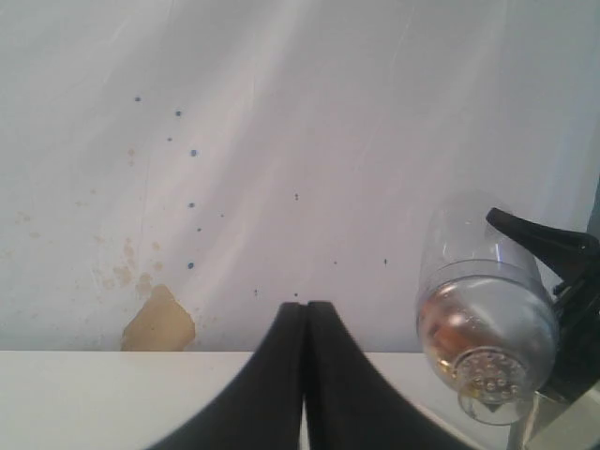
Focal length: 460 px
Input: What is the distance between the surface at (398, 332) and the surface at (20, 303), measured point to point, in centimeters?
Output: 66 centimeters
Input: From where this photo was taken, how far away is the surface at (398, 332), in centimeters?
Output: 91 centimeters
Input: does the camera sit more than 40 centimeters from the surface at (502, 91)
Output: Yes
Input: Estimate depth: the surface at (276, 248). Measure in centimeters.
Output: 80 centimeters
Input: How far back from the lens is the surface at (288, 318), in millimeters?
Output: 104 millimeters
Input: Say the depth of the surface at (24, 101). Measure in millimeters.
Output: 649 millimeters
